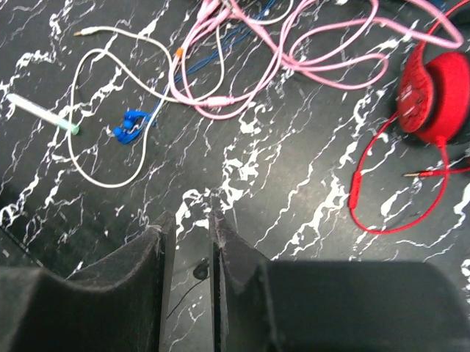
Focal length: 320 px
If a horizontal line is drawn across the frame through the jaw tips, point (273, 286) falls below it.
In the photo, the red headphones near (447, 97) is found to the right of the gripper.
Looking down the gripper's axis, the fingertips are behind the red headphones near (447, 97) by 0.148 m.
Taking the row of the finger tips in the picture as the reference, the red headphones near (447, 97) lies above it.
